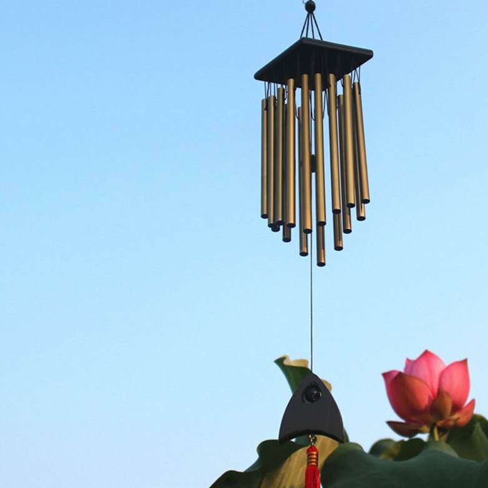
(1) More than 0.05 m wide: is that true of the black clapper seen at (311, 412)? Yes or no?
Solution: yes
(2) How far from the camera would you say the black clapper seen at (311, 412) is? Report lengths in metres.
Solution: 1.34 m
